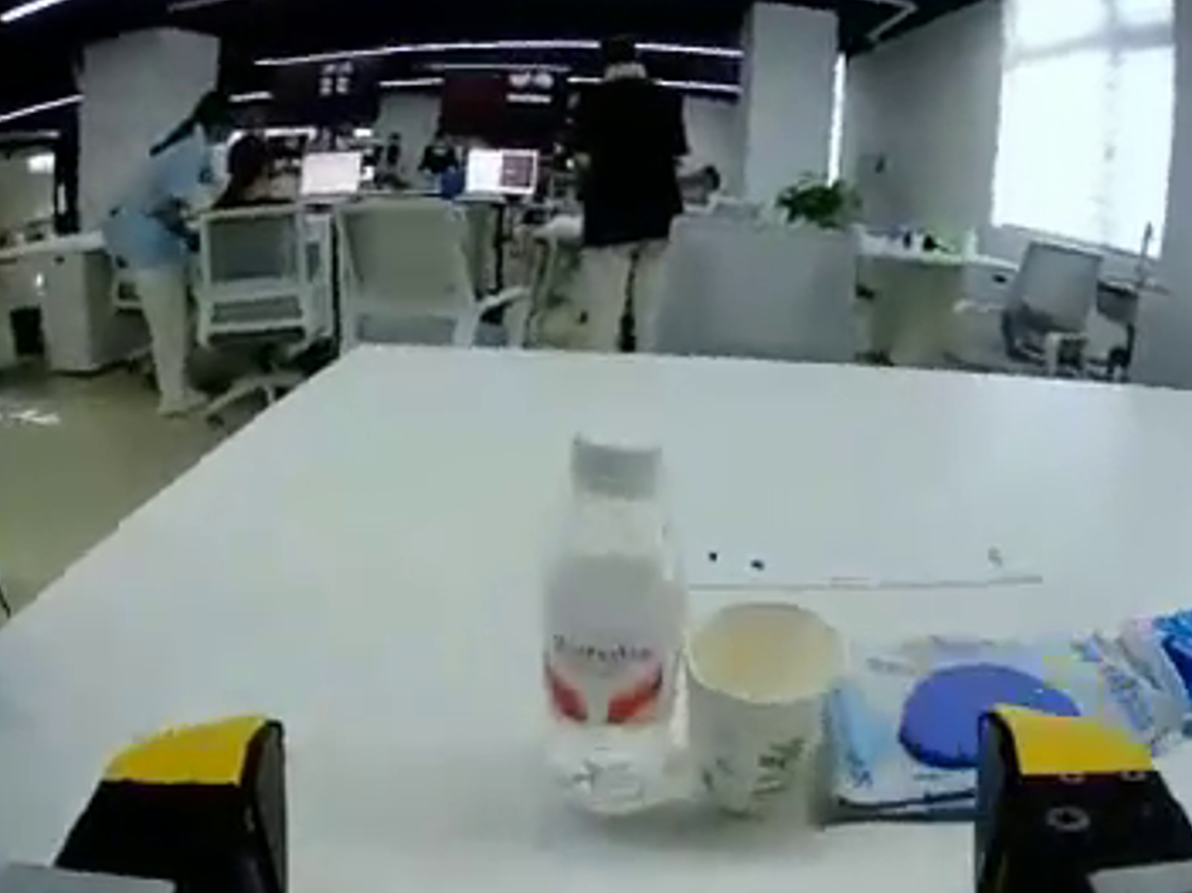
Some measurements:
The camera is ten inches above the work surface.
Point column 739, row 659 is three inches above the work surface.
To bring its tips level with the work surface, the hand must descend seven inches.
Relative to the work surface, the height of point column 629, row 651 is four inches.
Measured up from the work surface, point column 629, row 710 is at three inches.
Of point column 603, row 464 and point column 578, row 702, point column 603, row 464 is higher.
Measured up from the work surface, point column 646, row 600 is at five inches.
